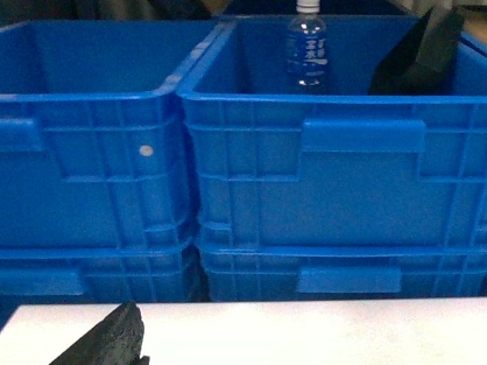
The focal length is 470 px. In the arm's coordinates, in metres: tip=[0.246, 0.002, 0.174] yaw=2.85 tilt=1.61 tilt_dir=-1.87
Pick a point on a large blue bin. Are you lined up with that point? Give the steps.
Large blue bin: at (344, 167)
Going straight down, the gripper lands: below the picture
Error right in the picture ~ 0.034 m
Error up in the picture ~ 0.315 m
Picture right, in the arm's axes = (cos(yaw), sin(yaw)) = (cos(2.85), sin(2.85)) = (-0.958, 0.287)
Picture up, in the arm's axes = (-sin(yaw), cos(yaw)) = (-0.287, -0.958)
Move = error right * picture right + error up * picture up = 0.034 * (-0.958, 0.287) + 0.315 * (-0.287, -0.958) = (-0.123, -0.292) m
Target = tip + move = (0.246, 0.002) + (-0.123, -0.292) = (0.123, -0.290) m
Distance to move = sqrt((-0.123)**2 + (-0.292)**2) = 0.317 m
Lined up (within 0.02 m)? 0.317 >= 0.02, so no
